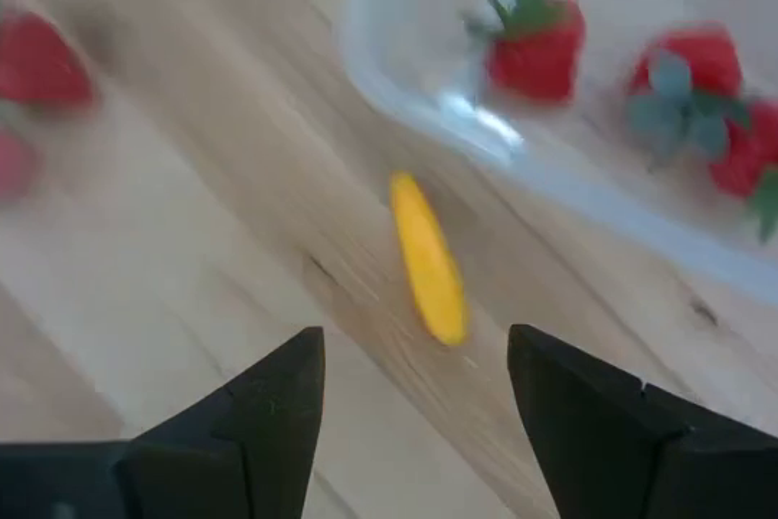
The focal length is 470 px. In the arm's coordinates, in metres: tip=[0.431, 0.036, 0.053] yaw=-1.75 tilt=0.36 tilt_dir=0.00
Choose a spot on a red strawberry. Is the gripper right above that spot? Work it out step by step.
Red strawberry: pixel (30, 71)
Spot straight below the gripper: (413, 311)
Gap right in the image ≈ -0.134 m
Gap up in the image ≈ 0.085 m
Image right, in the arm's axes = (cos(yaw), sin(yaw)) = (cos(-1.75), sin(-1.75)) = (-0.178, -0.984)
Image up, in the arm's axes = (-sin(yaw), cos(yaw)) = (0.984, -0.178)
Move = gap right × image right + gap up × image up = -0.134 × (-0.178, -0.984) + 0.085 × (0.984, -0.178) = (0.107, 0.117) m
Goal = tip + move = (0.431, 0.036) + (0.107, 0.117) = (0.538, 0.153) m
Length of the move = √(0.107² + 0.117²) = 0.159 m
Lined up (within 0.02 m)? 0.159 ≥ 0.02, so no
